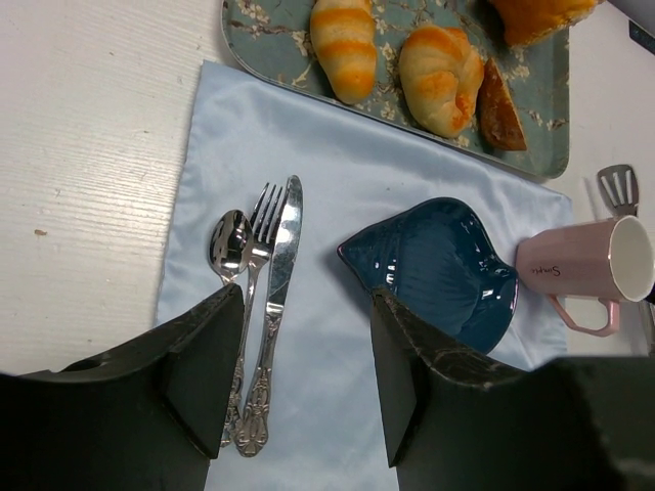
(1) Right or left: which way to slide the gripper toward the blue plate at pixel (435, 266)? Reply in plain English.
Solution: The lateral correction needed for the blue plate at pixel (435, 266) is to the right.
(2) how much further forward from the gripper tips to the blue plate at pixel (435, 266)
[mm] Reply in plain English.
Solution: The forward distance from the fingertips along the gripper's pointing direction to the blue plate at pixel (435, 266) is 152 millimetres.
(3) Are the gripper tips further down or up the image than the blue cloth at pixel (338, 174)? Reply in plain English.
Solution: The gripper tips are further down in the image.
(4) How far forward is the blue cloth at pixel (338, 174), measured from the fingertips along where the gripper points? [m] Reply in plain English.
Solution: In the pointing direction, the distance still to close between the jaws and the blue cloth at pixel (338, 174) is 0.205 metres.
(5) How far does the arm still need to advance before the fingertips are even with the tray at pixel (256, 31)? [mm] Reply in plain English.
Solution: Measured along the approach axis, the fingertips are short of the tray at pixel (256, 31) by 279 millimetres.
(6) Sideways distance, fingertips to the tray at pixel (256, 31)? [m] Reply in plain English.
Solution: I need to move sideways to line up with the tray at pixel (256, 31), and the move is 0.051 metres to the left.
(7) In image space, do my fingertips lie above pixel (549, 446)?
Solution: Yes.
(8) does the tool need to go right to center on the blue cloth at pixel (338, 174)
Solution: Yes.
